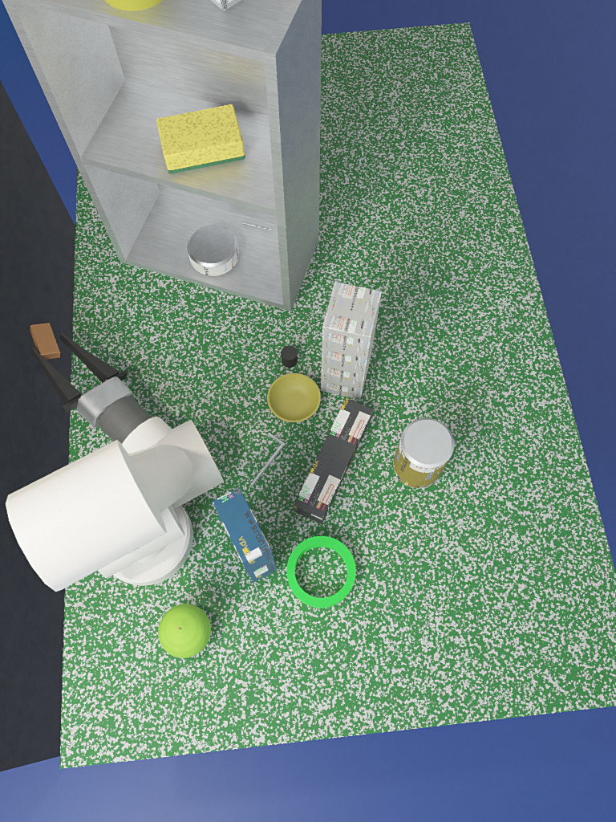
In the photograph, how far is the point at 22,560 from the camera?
1312mm

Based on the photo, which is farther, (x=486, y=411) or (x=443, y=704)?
(x=486, y=411)

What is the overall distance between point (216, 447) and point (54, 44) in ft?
1.894

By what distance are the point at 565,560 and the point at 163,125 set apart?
2.738 feet

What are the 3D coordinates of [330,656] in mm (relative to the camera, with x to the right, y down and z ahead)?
(32, 340, 956)

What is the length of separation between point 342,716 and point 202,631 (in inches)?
8.68

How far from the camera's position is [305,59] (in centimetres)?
79.8

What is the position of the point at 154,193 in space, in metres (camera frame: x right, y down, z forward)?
(-0.272, -0.384, 1.220)

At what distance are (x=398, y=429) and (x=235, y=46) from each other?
1.943 ft

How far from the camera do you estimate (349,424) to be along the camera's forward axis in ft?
3.425

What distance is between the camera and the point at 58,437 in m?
1.581

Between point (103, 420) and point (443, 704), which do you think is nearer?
point (443, 704)

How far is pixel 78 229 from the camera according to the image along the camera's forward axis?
4.026 ft

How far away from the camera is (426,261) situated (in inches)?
47.12

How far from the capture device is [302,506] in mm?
997

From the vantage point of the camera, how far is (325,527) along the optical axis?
1.023m
